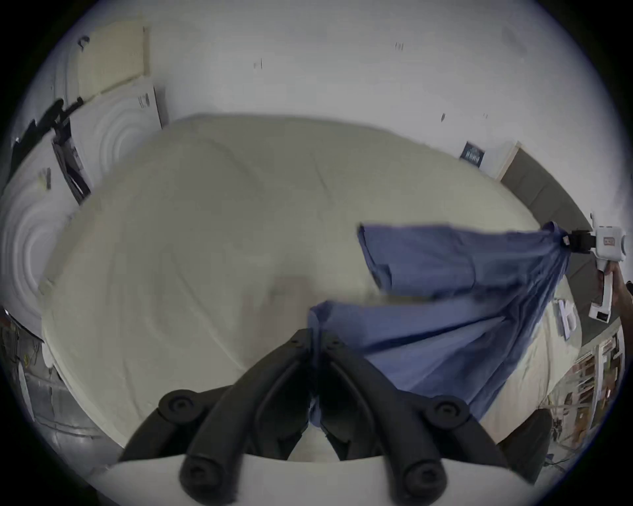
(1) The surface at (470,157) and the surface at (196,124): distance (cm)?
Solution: 151.3 centimeters
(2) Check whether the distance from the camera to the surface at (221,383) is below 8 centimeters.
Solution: nope
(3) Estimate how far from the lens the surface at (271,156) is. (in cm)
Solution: 41.4 centimeters
